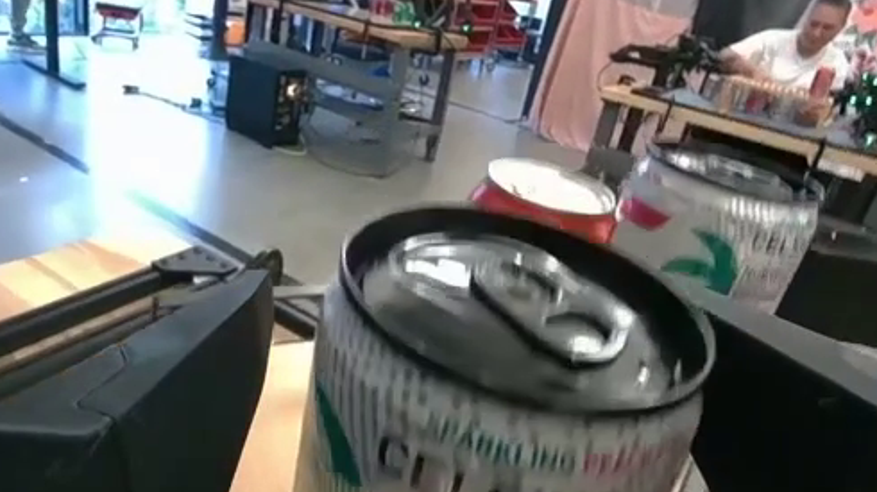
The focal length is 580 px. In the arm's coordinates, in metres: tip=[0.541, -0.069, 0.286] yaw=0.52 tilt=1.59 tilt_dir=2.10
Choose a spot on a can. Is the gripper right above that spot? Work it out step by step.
Can: pixel (514, 353)
Spot straight below the gripper: (469, 300)
Offset right in the image ≈ 0.002 m
Offset up in the image ≈ -0.033 m
Image right, in the arm's axes = (cos(yaw), sin(yaw)) = (cos(0.52), sin(0.52)) = (0.868, 0.497)
Image up, in the arm's axes = (-sin(yaw), cos(yaw)) = (-0.497, 0.868)
Move = offset right × image right + offset up × image up = 0.002 × (0.868, 0.497) + (-0.033) × (-0.497, 0.868) = (0.018, -0.028) m
Target = tip + move = (0.541, -0.069) + (0.018, -0.028) = (0.559, -0.097) m
Distance to move = √(0.018² + (-0.028)²) = 0.033 m
Lined up (within 0.02 m)? 0.033 ≥ 0.02, so no
